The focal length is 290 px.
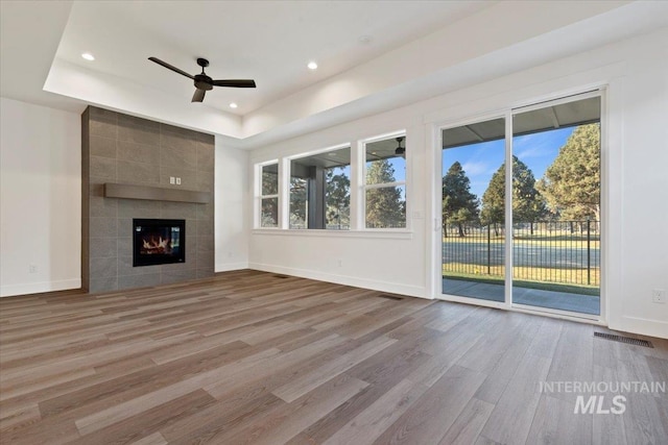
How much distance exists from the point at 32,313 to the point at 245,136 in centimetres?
414

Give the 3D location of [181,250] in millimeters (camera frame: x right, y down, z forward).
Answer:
(-2858, 527, 5445)

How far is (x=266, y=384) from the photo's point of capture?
1854 mm

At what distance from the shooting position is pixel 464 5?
288 cm

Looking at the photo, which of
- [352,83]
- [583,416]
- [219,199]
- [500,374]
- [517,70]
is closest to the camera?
[583,416]

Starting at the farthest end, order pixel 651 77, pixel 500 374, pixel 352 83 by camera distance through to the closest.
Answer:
pixel 352 83, pixel 651 77, pixel 500 374

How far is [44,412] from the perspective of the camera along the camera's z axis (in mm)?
1575

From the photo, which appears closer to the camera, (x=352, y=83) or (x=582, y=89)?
(x=582, y=89)

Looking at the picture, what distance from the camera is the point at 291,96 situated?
4922 mm

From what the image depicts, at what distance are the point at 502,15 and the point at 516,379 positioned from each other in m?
3.23

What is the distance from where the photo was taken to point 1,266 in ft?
13.5

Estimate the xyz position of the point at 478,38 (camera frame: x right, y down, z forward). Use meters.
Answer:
(1.48, -1.89, 2.99)

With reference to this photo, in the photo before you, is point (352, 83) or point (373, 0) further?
point (352, 83)

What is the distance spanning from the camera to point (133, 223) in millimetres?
4871

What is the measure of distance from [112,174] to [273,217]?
2975 millimetres

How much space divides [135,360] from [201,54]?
3634 millimetres

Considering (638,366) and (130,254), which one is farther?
(130,254)

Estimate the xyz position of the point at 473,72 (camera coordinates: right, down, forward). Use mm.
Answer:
(1592, -1718, 3330)

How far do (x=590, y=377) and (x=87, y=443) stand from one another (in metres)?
2.89

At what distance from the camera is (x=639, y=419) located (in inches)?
60.1

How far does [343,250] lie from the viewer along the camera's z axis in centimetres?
503

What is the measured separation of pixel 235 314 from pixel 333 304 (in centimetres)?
118

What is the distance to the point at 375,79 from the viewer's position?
3.81 meters
